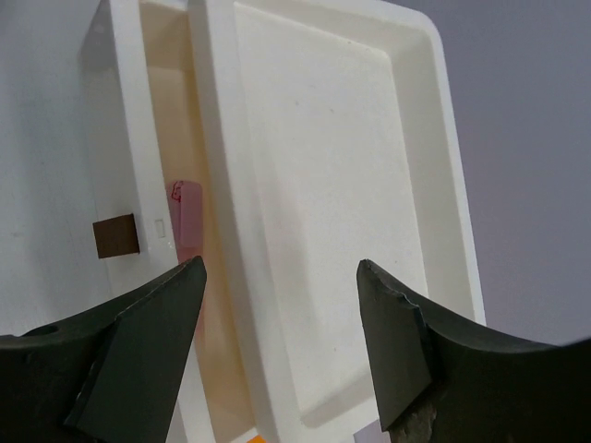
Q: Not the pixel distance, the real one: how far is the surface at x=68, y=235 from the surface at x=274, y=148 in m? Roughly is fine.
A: 0.25
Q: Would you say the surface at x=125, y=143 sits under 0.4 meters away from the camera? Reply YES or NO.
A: YES.
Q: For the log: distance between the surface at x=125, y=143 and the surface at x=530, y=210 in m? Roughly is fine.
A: 0.35
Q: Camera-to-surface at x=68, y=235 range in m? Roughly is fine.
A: 0.34
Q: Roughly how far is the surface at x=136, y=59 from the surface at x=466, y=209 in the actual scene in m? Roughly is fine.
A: 0.25
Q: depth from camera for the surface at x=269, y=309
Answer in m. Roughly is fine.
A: 0.18
